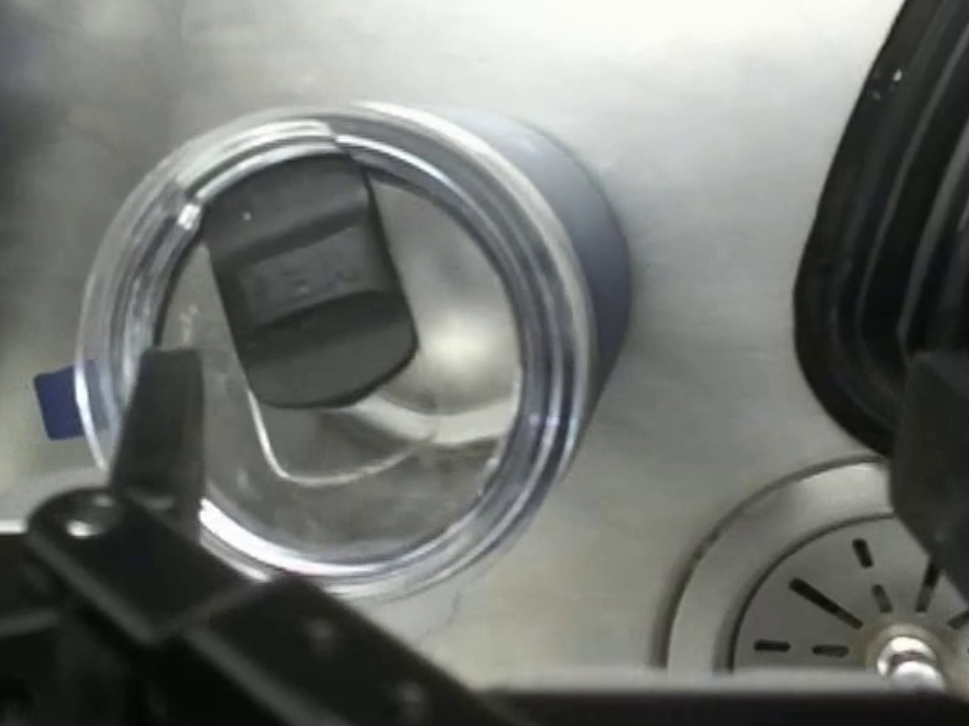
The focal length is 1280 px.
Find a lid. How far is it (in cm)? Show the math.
Position in the image: (332, 253)
Opposite edges: (90, 277), (583, 403)
Size in pixels = √((583 − 90)² + (403 − 277)²) = 509 px
Actual size ≈ 9.3 cm
Depth = focal length × actual size ÷ size in pixels = 1280 × 9.3 ÷ 509 = 23.4 cm
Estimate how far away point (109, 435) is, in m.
0.24
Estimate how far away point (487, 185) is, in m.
0.22
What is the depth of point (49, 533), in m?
0.11
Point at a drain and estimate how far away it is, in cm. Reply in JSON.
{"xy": [821, 594], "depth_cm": 31.1}
